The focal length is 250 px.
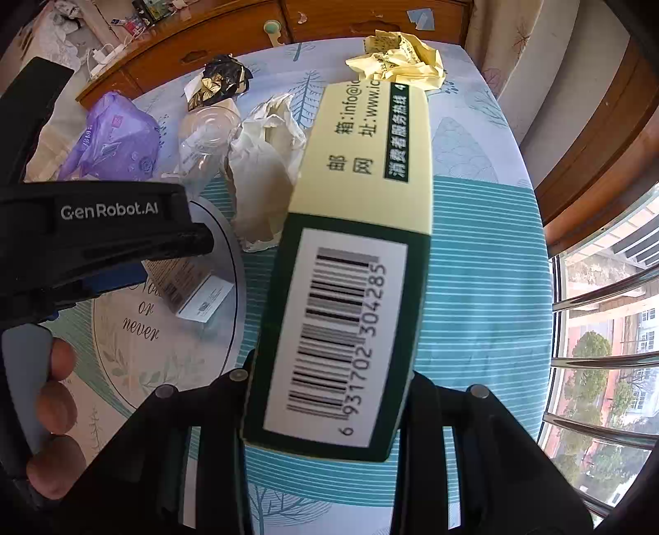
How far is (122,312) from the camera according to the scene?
178 mm

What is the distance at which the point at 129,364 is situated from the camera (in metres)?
0.162

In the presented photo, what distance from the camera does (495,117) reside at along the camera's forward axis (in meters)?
0.171

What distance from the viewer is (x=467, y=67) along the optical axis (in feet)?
0.650

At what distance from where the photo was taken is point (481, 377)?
119mm

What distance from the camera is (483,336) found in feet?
0.415

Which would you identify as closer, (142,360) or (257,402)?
(257,402)

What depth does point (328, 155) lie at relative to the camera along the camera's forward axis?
3.04 inches

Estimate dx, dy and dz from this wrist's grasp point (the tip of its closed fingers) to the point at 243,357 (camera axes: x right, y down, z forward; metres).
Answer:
(-0.051, 0.027, 0.019)

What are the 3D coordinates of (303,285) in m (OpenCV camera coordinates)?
(-0.005, 0.007, 0.067)

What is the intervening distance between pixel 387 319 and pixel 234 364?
12.4 centimetres

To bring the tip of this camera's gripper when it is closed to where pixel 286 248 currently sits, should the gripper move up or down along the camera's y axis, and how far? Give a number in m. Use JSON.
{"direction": "up", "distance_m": 0.039}

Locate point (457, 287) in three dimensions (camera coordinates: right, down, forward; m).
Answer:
(0.083, 0.018, 0.139)

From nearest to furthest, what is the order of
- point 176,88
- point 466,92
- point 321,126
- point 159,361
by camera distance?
point 321,126 → point 159,361 → point 466,92 → point 176,88

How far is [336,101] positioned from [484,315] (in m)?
0.143

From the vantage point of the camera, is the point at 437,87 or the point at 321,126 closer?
the point at 321,126

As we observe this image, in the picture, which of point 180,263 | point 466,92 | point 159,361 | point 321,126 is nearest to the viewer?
point 321,126

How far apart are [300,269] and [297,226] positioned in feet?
0.041

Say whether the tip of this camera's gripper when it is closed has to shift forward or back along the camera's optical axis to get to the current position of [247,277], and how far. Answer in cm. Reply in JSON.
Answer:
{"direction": "forward", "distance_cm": 3.4}

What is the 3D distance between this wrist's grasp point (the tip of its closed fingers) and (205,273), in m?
0.072

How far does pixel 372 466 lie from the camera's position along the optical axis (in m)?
0.114

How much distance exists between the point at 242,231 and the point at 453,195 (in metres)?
0.139

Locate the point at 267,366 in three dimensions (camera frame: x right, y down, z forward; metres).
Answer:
(-0.015, 0.029, 0.063)

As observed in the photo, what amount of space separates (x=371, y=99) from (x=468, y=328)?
5.25 inches

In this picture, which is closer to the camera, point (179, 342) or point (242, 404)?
point (242, 404)

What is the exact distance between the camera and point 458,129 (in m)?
0.172

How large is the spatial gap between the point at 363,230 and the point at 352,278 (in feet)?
0.045
